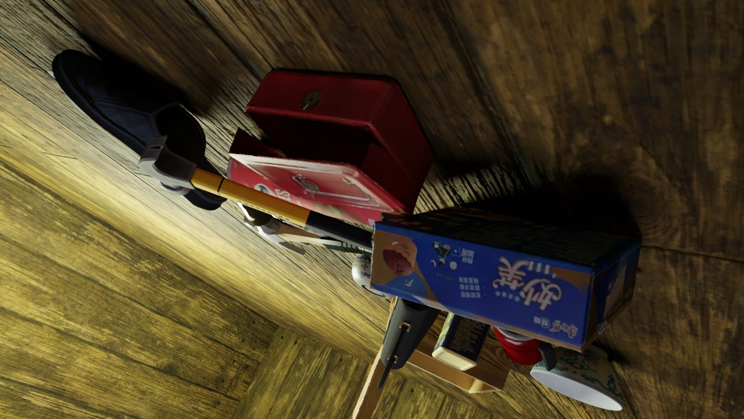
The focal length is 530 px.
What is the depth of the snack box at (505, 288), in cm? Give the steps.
Opposite edges: (372, 250), (632, 297)
True size across the view ~ 25.0 cm
Size in the image = sqrt((632 - 372)**2 + (297 - 250)**2) = 264 px
Distance from the camera = focal length * true size / size in the image = 530 * 25.0 / 264 = 50.2 cm
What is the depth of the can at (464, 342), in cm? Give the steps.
Opposite edges: (469, 318), (451, 366)
True size across the view ~ 9.1 cm
Size in the image = sqrt((469 - 451)**2 + (366 - 318)**2) = 51 px
Distance from the camera = focal length * true size / size in the image = 530 * 9.1 / 51 = 94.6 cm
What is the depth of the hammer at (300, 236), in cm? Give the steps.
Opposite edges: (244, 215), (368, 254)
True size across the view ~ 22.9 cm
Size in the image = sqrt((368 - 244)**2 + (254 - 215)**2) = 130 px
Distance from the camera = focal length * true size / size in the image = 530 * 22.9 / 130 = 93.4 cm
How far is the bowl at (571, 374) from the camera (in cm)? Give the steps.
Opposite edges: (532, 366), (623, 405)
True size across the view ~ 16.1 cm
Size in the image = sqrt((623 - 532)**2 + (405 - 366)**2) = 99 px
Distance from the camera = focal length * true size / size in the image = 530 * 16.1 / 99 = 86.2 cm
